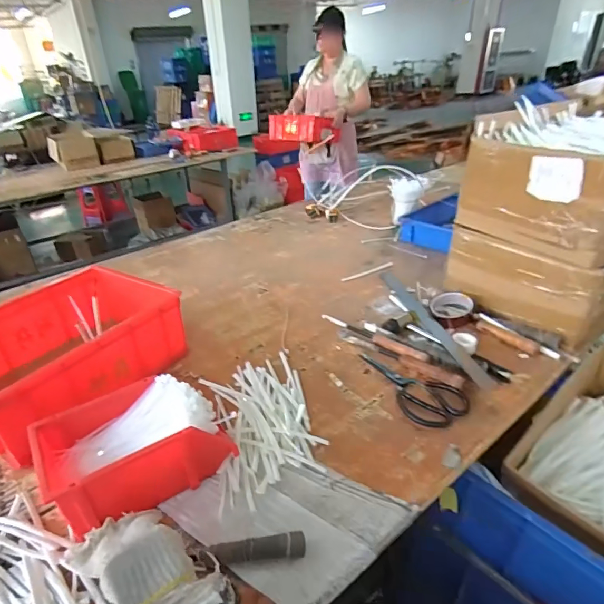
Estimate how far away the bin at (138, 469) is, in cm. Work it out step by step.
Edges: (54, 504), (222, 430)
Physical span ≈ 27.4 cm
Span in pixels = √((222 - 54)² + (504 - 430)²) = 184 px
Focal length ≈ 410 px
Distance = focal length · physical span / span in pixels = 410 · 27.4 / 184 = 61.1 cm
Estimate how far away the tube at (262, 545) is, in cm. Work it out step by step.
Edges: (208, 551), (306, 542)
Physical span ≈ 12.3 cm
Span in pixels = √((306 - 208)² + (551 - 542)²) = 98 px
Distance = focal length · physical span / span in pixels = 410 · 12.3 / 98 = 51.5 cm
